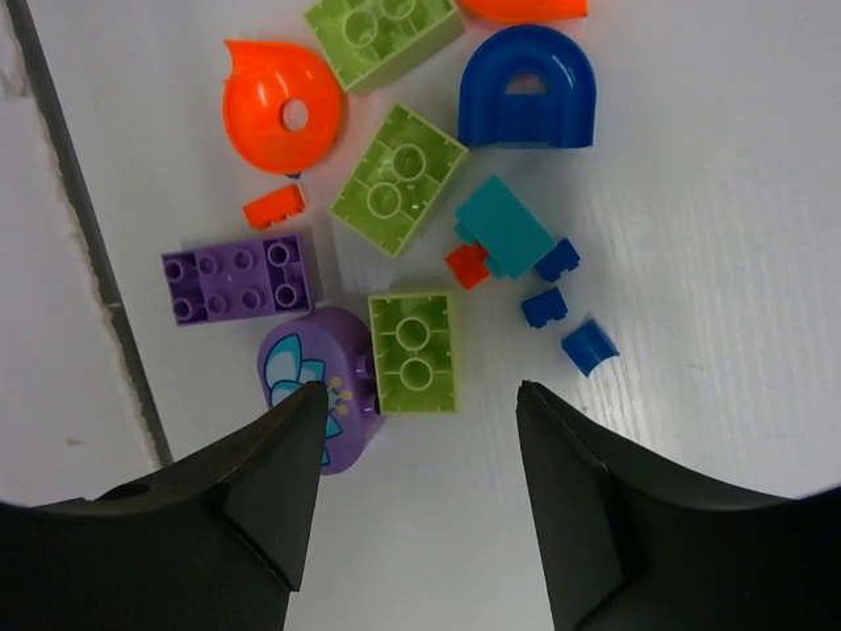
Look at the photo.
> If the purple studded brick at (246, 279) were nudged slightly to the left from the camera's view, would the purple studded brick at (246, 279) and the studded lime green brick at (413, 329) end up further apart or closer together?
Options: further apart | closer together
further apart
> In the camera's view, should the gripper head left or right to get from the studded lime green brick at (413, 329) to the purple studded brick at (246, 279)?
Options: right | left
left
